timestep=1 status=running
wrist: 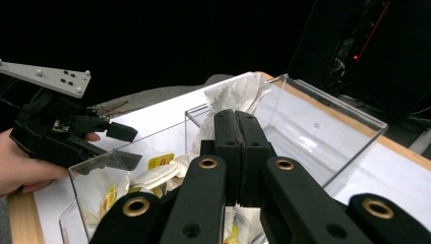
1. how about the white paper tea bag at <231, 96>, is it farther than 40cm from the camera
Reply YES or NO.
NO
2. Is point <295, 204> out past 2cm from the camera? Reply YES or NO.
YES
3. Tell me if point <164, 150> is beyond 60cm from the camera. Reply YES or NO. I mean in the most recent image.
NO
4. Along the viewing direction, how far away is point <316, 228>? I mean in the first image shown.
around 4.9cm
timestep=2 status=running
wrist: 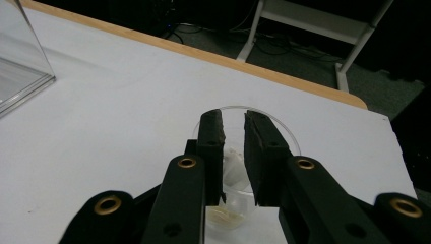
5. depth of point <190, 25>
around 192.6cm
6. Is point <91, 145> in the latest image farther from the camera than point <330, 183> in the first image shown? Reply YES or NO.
YES
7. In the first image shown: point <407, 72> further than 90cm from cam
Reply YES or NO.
YES
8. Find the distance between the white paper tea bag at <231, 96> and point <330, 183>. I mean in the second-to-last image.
around 13.0cm
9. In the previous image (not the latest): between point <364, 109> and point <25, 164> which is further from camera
point <364, 109>
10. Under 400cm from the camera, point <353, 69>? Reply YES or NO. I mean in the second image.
YES
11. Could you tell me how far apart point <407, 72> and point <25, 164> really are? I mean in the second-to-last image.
around 185.7cm
